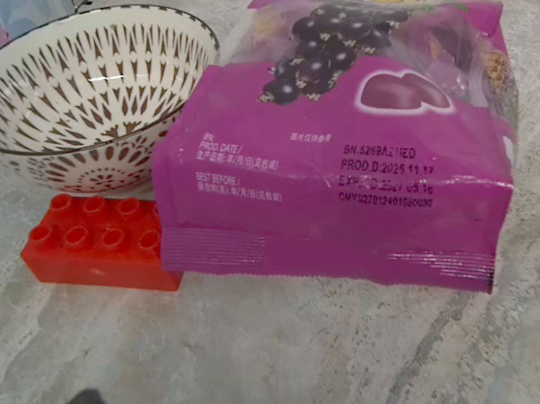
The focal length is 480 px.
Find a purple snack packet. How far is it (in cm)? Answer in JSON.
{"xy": [332, 162], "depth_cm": 16.7}
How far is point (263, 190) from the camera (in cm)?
17.1
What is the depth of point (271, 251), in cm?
18.5
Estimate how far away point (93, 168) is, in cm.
19.3
